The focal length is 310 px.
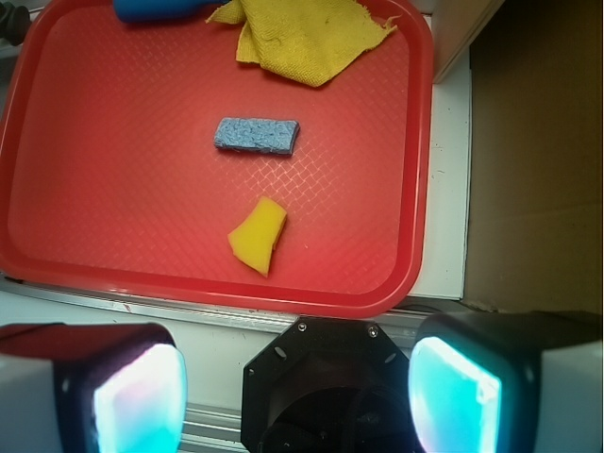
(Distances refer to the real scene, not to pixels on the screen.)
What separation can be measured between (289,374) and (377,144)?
8.34 inches

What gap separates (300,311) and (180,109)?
21.7cm

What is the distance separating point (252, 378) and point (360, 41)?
0.319 meters

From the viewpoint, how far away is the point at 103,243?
0.936 feet

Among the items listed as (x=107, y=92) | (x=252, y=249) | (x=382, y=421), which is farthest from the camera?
(x=107, y=92)

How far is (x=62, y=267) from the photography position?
28.1 centimetres

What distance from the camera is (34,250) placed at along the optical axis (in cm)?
28.8

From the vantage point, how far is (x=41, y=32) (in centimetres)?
29.7

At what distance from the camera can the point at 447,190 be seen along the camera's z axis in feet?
0.914

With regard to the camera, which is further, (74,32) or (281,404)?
(74,32)

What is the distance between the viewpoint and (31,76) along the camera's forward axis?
11.68 inches

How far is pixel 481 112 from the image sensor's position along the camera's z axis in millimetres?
265

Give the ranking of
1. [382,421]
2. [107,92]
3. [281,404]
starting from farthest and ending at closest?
[107,92] > [281,404] > [382,421]

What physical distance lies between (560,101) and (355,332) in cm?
21.8

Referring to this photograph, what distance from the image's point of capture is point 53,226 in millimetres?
288

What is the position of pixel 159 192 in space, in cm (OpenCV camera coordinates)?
(-11.9, -3.6, 28.6)

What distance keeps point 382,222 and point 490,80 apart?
15.2 centimetres

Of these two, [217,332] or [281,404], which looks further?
[217,332]

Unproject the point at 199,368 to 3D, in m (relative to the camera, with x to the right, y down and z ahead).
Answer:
(-0.080, 0.126, 0.281)

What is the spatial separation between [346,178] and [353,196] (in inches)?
0.68

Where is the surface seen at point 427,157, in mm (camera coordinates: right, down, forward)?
(123, -65, 269)

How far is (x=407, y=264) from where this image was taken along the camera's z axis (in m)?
0.265

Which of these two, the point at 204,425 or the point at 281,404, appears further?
the point at 204,425
